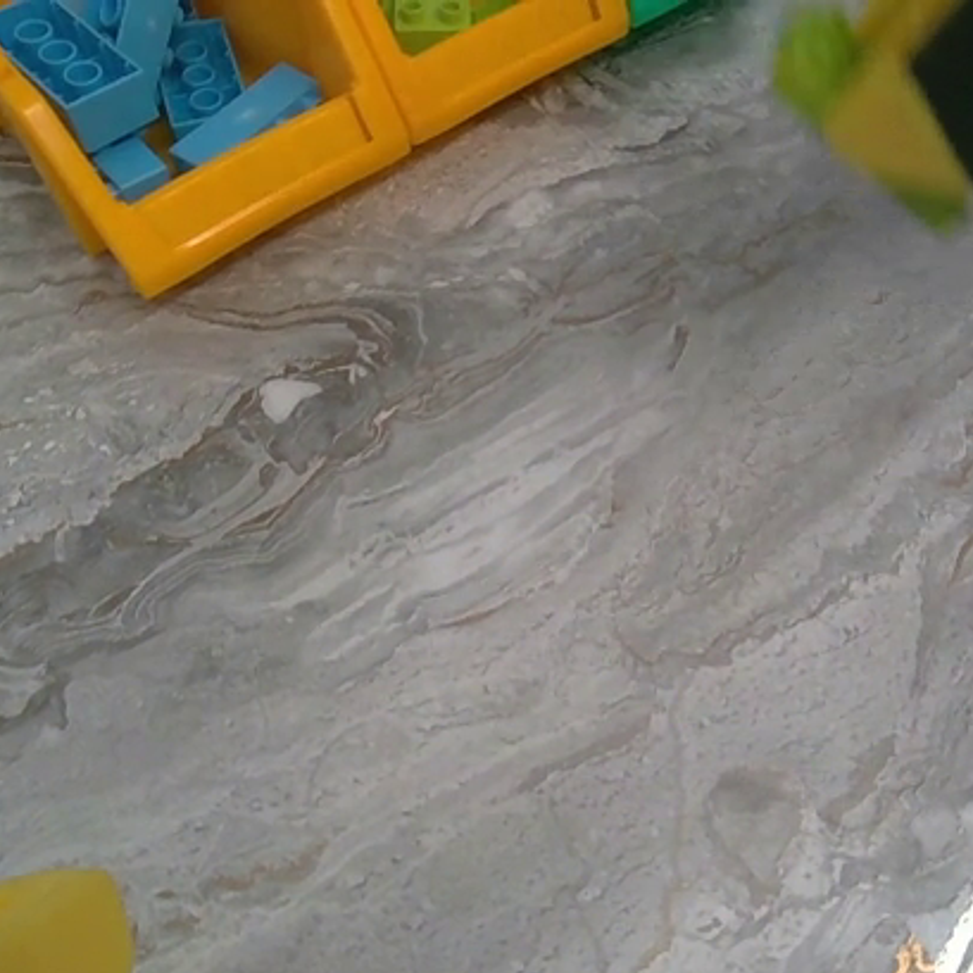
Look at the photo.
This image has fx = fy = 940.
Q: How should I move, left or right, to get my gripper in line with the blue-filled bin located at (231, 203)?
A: Left
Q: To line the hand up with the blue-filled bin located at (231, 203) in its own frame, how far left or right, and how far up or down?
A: 12.8 cm left, 4.8 cm up
